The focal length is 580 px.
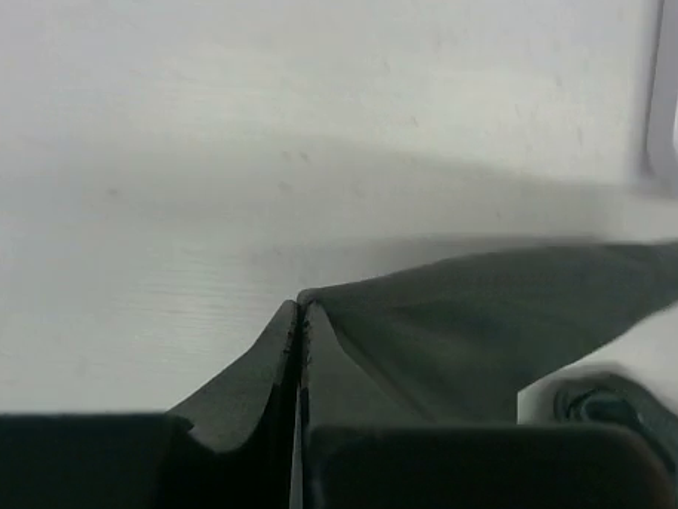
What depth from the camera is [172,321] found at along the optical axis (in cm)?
29.6

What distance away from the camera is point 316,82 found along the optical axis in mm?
277

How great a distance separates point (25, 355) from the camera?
30.5cm

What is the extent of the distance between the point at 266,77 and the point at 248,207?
0.207ft

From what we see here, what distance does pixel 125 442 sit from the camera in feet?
0.134

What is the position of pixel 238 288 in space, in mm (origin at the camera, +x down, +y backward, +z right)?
(17, -291, -51)

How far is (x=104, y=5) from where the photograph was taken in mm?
281

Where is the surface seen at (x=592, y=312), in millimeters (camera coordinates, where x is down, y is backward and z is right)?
(28, -281, 123)

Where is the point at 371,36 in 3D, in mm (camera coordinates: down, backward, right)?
(-103, -272, 15)

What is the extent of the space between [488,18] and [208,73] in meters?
0.135

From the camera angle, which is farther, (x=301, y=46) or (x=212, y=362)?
(x=212, y=362)

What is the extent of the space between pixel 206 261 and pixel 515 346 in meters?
0.159

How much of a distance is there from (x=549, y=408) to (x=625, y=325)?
5.4 centimetres

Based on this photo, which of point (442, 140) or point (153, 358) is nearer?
point (442, 140)

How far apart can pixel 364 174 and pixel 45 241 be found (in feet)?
0.555

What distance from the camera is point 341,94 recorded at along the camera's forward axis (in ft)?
0.907

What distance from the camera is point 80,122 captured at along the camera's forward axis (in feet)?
0.946

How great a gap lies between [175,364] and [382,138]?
0.155 meters

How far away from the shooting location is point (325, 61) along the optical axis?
27.5 centimetres

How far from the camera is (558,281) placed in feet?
0.912
